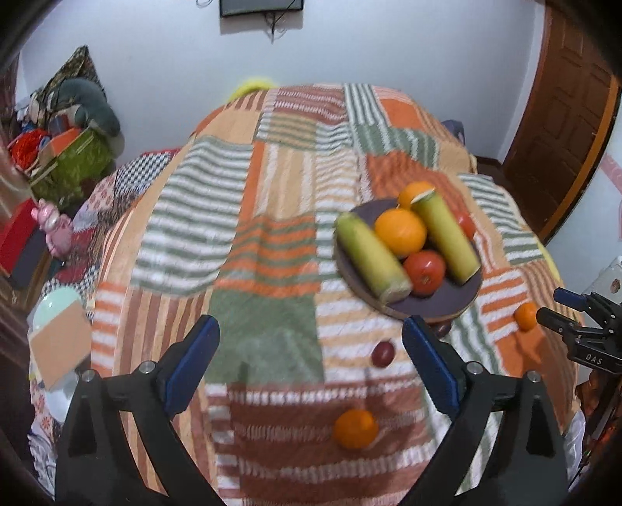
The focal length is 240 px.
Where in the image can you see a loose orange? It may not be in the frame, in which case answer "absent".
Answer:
(x=356, y=428)
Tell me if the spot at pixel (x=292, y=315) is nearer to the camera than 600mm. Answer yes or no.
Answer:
Yes.
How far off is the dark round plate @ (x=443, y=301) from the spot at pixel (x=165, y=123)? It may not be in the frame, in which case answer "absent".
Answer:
Roughly 1520mm.
